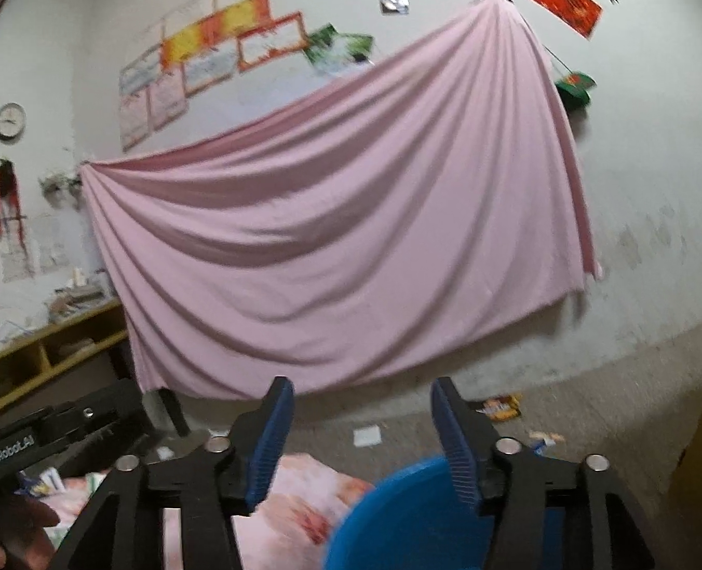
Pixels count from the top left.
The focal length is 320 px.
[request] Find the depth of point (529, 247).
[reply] About 879 mm
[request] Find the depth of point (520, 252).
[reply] About 887 mm
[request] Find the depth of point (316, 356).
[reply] About 1023 mm
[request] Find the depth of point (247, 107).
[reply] About 982 mm
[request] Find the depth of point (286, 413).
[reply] About 103 mm
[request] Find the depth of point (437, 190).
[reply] About 925 mm
